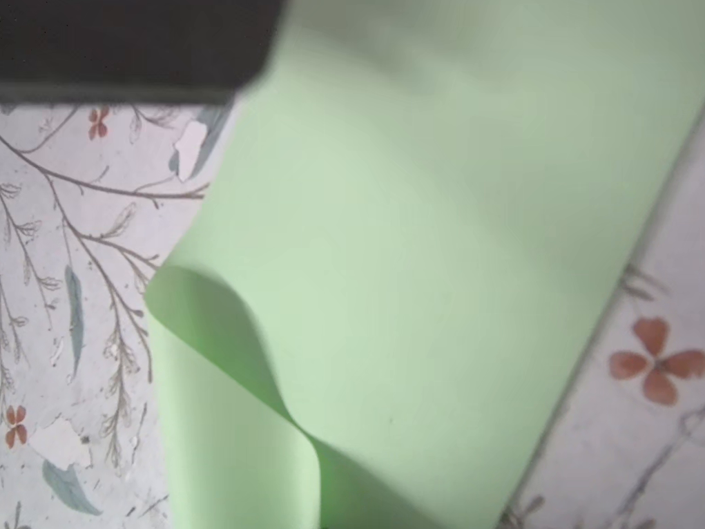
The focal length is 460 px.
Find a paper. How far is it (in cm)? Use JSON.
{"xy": [381, 289], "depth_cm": 9.7}
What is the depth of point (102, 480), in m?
0.14
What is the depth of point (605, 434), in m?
0.08
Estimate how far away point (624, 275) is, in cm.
7.8
